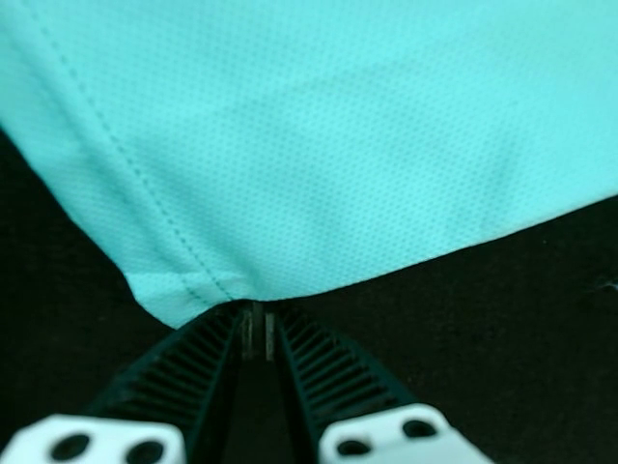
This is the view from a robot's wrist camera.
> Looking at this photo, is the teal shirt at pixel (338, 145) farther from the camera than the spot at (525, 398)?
nope
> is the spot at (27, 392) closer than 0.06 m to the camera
nope
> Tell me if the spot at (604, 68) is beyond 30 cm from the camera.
nope
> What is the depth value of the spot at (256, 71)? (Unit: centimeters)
roughly 10.8 cm
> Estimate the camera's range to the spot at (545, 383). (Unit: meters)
roughly 0.142 m
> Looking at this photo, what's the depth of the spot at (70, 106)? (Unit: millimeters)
roughly 104 mm
